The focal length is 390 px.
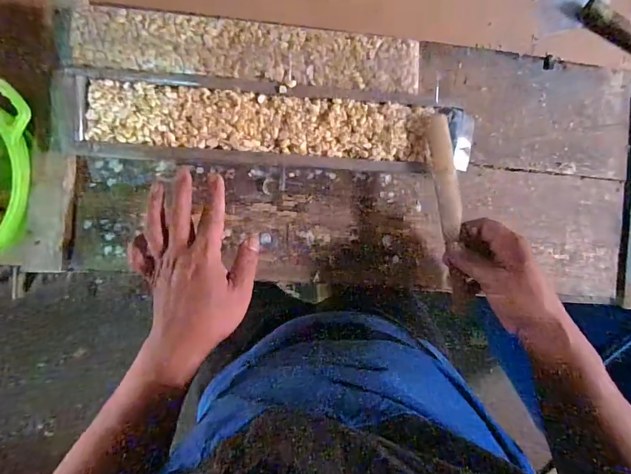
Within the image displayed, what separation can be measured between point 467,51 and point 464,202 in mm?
189

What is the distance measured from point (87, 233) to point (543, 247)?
0.56 m

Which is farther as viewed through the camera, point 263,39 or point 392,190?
point 392,190

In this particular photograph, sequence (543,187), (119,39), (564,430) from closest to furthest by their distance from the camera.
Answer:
(564,430) < (119,39) < (543,187)

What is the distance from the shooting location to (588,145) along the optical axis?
1.596ft

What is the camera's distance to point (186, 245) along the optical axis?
37.6cm

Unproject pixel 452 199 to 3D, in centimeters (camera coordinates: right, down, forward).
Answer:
(15.2, -4.2, 41.7)

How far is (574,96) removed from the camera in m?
0.48

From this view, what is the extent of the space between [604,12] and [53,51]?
2.252 ft

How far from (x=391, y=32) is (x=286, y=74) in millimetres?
244

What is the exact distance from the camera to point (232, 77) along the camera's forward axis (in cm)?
42.1

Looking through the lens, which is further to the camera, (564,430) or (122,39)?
(122,39)

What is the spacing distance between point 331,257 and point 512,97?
307mm

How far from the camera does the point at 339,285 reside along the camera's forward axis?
476 mm

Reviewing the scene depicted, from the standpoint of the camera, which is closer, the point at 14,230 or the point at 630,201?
the point at 14,230

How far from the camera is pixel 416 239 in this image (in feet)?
1.57

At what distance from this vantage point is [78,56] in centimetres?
41.9

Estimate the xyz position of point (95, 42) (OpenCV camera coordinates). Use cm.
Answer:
(-22.8, -20.4, 41.7)

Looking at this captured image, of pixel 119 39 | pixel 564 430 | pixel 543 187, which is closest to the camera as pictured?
pixel 564 430

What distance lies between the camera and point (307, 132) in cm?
42.8

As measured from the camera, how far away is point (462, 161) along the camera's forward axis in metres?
0.45

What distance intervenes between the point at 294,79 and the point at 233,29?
0.08 metres

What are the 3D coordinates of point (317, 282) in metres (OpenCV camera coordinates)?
(0.004, 0.053, 0.475)
